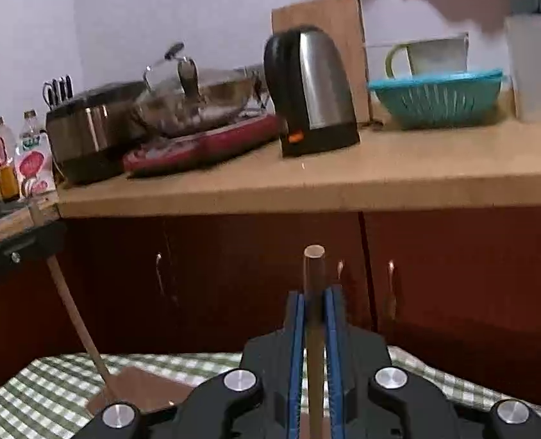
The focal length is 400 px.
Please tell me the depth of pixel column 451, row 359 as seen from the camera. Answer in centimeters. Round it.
52

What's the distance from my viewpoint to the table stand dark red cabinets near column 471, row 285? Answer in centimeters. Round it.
47

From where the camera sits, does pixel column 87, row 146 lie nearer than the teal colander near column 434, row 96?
No.

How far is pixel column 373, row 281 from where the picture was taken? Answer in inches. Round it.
21

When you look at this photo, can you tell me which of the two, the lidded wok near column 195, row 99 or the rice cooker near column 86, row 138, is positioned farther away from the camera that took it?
rice cooker

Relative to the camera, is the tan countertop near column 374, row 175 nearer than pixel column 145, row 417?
No.

